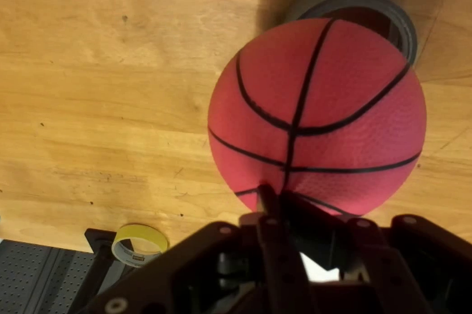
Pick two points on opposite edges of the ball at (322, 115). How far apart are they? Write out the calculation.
Physical size ≈ 10.5 cm
Opposite edges: (209, 111), (425, 120)
Size in the image = sqrt((425 - 209)^2 + (120 - 111)^2) = 216 px
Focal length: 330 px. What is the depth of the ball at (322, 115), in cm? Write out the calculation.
Distance = focal length * physical size / size in the image = 330 * 10.5 / 216 = 16.0 cm
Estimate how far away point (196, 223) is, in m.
0.48
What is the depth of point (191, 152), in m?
0.39
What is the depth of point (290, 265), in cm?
9.4
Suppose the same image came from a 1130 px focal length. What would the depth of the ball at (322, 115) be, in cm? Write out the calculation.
Distance = focal length * physical size / size in the image = 1130 * 10.5 / 216 = 54.9 cm
